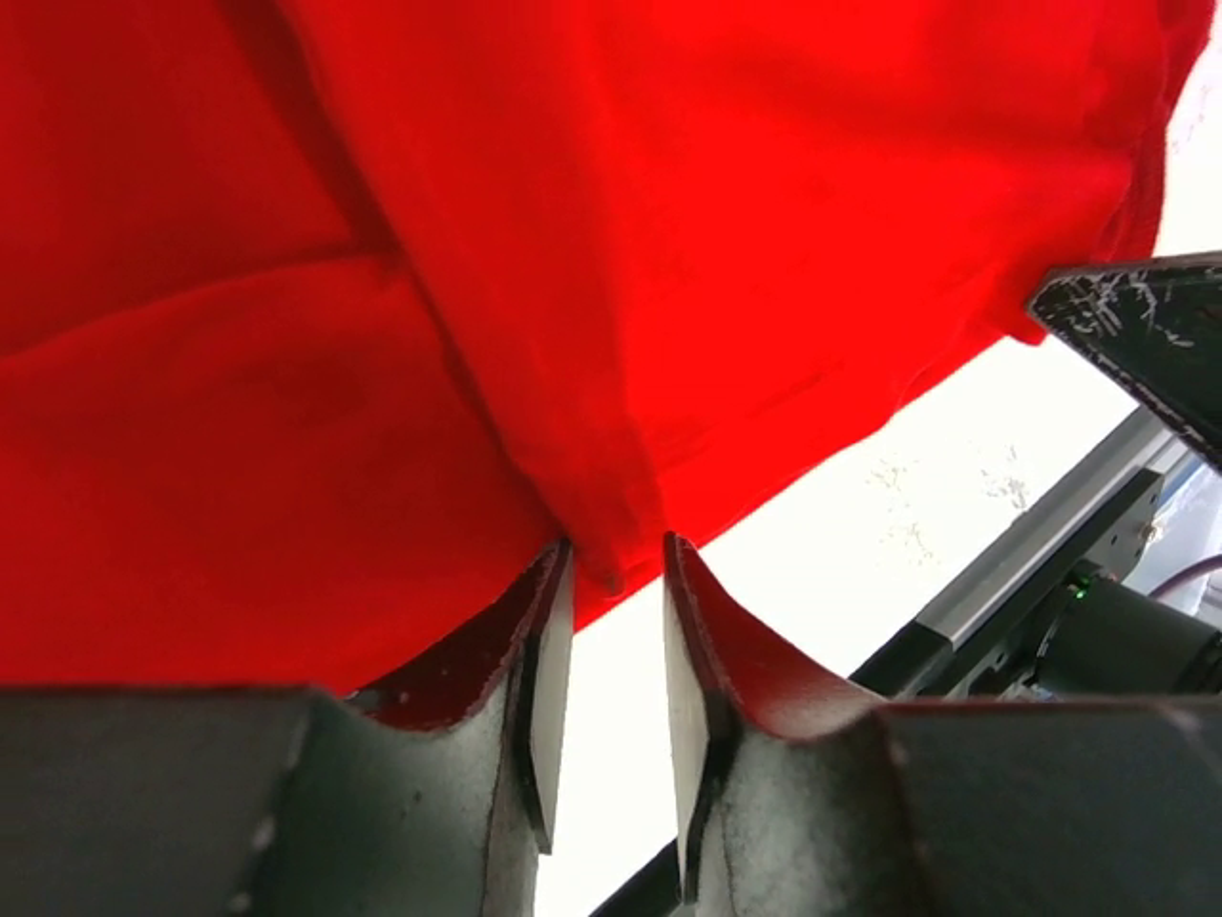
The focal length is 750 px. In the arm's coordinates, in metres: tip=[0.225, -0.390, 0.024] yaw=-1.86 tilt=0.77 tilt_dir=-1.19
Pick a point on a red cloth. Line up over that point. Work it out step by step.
Red cloth: at (396, 291)
Spot straight below the gripper: (603, 547)
Error right in the image ≈ -0.034 m
Error up in the image ≈ 0.056 m
Image right, in the arm's axes = (cos(yaw), sin(yaw)) = (cos(-1.86), sin(-1.86)) = (-0.285, -0.958)
Image up, in the arm's axes = (-sin(yaw), cos(yaw)) = (0.958, -0.285)
Move = error right * image right + error up * image up = -0.034 * (-0.285, -0.958) + 0.056 * (0.958, -0.285) = (0.063, 0.017) m
New position = tip + move = (0.225, -0.390) + (0.063, 0.017) = (0.288, -0.373) m
Length of the move = sqrt(0.063^2 + 0.017^2) = 0.065 m
Lined up before moving (within 0.02 m)? 0.065 >= 0.02, so no
